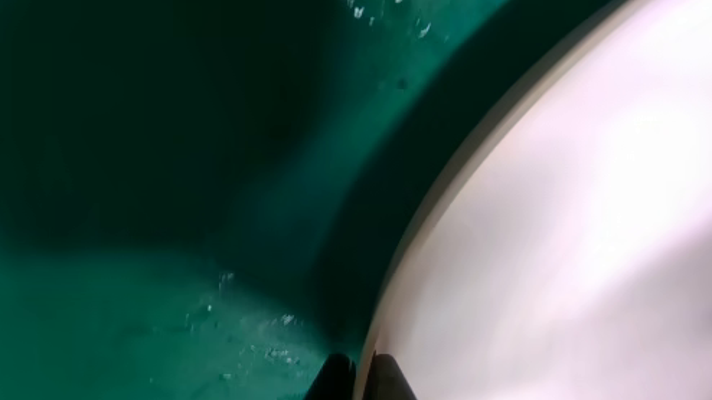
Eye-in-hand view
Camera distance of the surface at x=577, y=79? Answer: 7.9 cm
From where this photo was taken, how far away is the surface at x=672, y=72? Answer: 8.2 cm
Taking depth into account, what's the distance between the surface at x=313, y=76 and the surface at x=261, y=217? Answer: 2.7 cm
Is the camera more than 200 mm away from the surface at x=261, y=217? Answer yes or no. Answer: no
